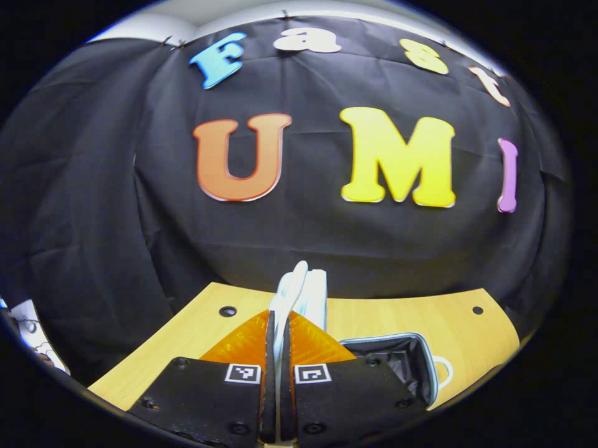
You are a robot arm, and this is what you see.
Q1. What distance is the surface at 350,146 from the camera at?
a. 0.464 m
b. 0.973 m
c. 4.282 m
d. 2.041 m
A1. a

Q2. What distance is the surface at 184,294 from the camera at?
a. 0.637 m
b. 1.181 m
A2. a

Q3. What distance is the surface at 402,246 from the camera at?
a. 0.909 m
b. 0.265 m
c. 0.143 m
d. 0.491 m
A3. d

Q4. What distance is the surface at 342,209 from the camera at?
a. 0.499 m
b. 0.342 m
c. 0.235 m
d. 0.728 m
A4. a

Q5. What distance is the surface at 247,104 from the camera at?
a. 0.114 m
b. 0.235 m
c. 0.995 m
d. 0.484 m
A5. d

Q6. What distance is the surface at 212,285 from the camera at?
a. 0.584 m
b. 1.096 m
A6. a

